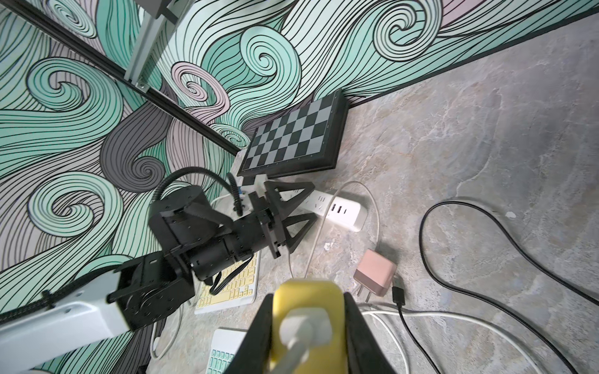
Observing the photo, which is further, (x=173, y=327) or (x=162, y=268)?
(x=173, y=327)

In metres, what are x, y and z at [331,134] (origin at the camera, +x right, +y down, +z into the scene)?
(0.057, -0.101, 0.452)

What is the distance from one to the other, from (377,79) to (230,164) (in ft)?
2.19

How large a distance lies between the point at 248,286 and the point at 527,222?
467mm

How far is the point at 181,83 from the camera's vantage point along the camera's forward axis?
0.64 metres

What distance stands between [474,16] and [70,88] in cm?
94.3

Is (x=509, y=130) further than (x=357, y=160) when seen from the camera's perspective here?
No

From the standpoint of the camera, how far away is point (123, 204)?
0.65 metres

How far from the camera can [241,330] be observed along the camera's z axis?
42.8 cm

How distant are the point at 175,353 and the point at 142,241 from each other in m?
0.33

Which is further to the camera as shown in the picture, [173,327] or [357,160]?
[173,327]

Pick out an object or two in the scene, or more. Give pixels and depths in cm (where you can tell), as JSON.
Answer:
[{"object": "yellow charger plug", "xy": [308, 291], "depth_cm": 7.6}, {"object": "white cable", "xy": [295, 353]}]

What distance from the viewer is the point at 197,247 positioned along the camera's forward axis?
0.30 meters

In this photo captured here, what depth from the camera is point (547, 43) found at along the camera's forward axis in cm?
27.7

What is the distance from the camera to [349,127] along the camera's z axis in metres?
0.47

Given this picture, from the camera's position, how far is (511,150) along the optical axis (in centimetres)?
25.6

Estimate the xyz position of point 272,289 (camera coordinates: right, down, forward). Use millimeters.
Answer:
(-64, 193, 418)

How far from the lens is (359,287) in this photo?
30.5cm
